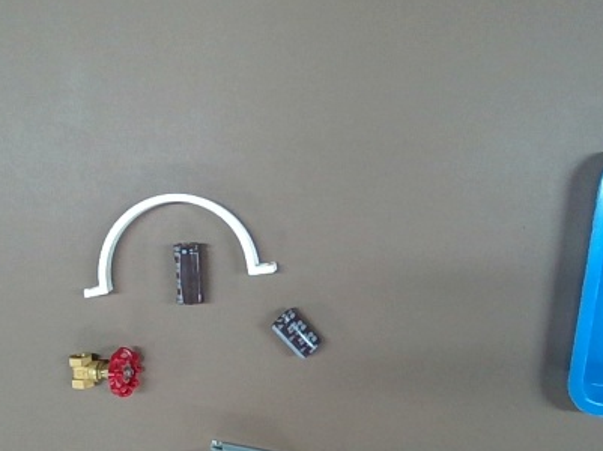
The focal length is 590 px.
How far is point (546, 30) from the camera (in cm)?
55.0
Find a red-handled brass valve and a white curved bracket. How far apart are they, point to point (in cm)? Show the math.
Red-handled brass valve: at (122, 370), depth ≈ 60.0 cm
White curved bracket: at (106, 265), depth ≈ 59.8 cm
Difference across the image ≈ 10.9 cm
Depth difference = 60.0 − 59.8 = 0.2 cm
Distance = √(difference across the image² + depth difference²) = √(10.9² + 0.2²) = 10.9 cm
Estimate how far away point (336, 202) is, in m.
0.592
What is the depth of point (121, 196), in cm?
60.5
